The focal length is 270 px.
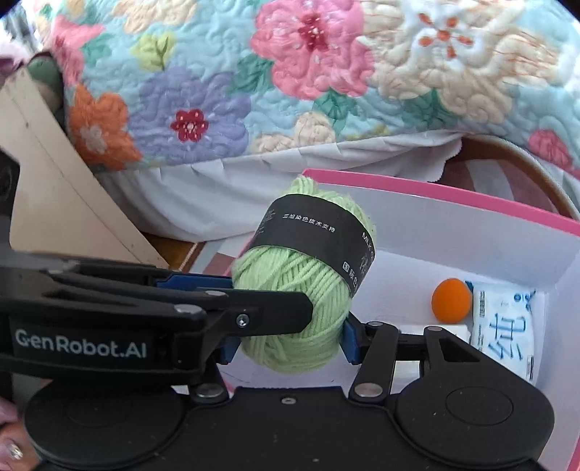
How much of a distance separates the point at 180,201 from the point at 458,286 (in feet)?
1.194

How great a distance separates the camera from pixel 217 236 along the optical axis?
15.56 inches

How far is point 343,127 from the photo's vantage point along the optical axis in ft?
0.869

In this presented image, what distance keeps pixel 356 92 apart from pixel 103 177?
0.419 meters

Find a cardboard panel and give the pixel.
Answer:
[54,203]

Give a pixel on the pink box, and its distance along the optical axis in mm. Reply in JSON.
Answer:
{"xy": [435, 192], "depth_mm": 194}

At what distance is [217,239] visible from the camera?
0.404m

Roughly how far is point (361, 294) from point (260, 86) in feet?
0.851

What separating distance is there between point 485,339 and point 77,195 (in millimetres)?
470

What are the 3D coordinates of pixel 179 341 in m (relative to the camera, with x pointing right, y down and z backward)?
(-0.027, 0.022, -0.061)

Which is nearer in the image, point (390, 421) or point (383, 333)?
point (390, 421)

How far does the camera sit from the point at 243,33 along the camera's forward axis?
0.230m

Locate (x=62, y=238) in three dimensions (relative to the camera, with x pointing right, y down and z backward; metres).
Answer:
(-0.285, -0.015, -0.253)

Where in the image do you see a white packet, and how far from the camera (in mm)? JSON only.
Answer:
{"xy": [508, 326], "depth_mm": 172}

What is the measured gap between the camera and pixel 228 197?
35.7cm

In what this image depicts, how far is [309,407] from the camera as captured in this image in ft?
0.169

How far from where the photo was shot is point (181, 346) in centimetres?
6.1

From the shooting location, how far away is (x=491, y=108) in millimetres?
142

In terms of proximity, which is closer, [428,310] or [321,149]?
[428,310]

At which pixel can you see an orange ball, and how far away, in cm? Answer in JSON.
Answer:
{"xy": [451, 299], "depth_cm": 19.9}

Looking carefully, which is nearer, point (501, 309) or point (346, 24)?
point (346, 24)
